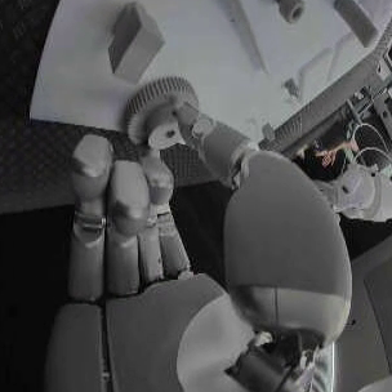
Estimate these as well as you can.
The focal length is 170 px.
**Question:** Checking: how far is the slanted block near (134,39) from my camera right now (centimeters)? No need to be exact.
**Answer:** 5 centimeters

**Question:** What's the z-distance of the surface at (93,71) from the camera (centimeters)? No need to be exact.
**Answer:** 8 centimeters

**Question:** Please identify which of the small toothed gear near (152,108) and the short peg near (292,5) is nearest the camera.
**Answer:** The short peg

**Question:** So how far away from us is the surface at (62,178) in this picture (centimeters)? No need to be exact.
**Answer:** 15 centimeters

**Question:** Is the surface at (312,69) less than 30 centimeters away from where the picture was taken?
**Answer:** Yep

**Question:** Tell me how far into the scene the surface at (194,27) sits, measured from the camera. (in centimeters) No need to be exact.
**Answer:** 8 centimeters

